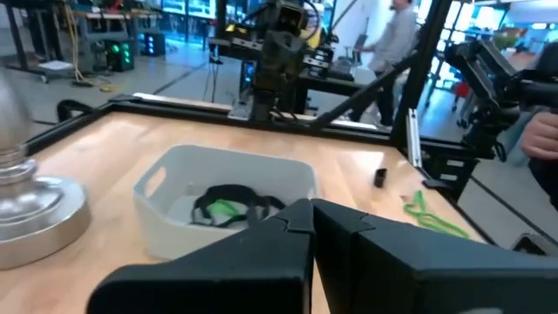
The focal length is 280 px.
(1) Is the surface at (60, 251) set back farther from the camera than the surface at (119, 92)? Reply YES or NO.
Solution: NO.
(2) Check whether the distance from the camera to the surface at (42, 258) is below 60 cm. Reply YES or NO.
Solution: YES.
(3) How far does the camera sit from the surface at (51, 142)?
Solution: Approximately 49.9 cm.
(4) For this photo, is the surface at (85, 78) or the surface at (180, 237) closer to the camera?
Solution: The surface at (180, 237).
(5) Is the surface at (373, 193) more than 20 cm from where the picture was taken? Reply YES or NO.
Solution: YES.
